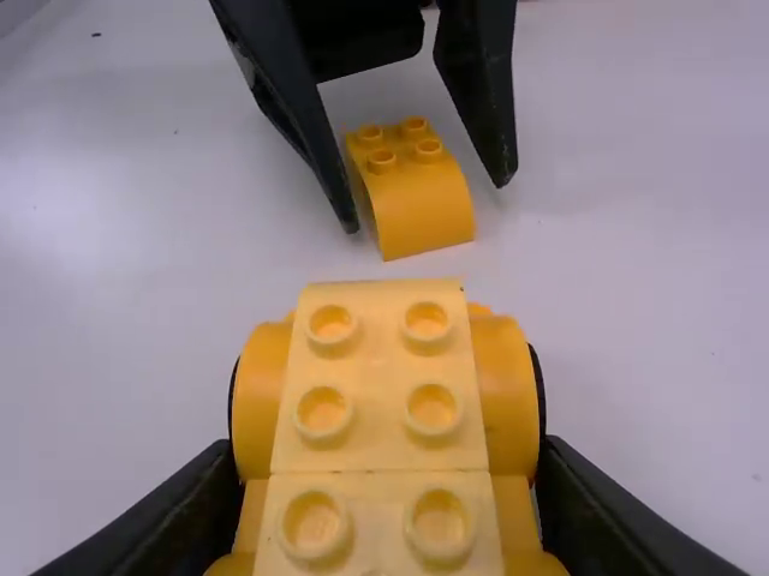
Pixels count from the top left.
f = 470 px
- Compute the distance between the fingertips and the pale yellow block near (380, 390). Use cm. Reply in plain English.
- 2.8 cm.
